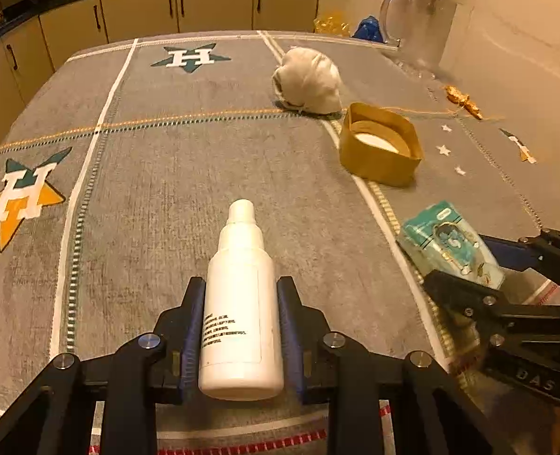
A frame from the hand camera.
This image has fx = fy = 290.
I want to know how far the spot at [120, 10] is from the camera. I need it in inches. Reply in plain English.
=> It's 35.6 inches away.
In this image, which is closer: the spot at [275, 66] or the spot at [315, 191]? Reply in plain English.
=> The spot at [315, 191].
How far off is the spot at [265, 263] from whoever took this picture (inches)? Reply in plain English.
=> Somewhere near 4.6 inches.
